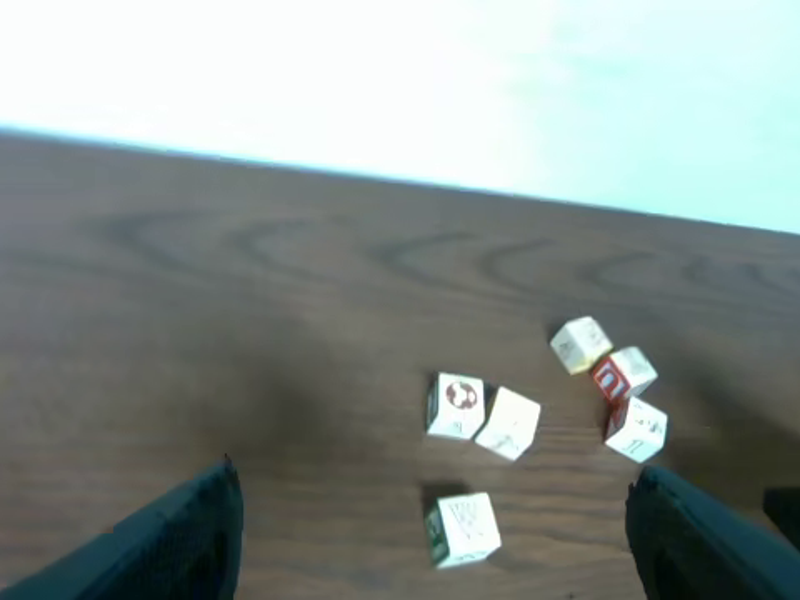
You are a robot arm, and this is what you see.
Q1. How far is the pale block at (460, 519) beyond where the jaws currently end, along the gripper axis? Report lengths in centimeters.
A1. ~14.1 cm

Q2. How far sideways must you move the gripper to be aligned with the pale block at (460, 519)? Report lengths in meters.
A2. 0.013 m to the right

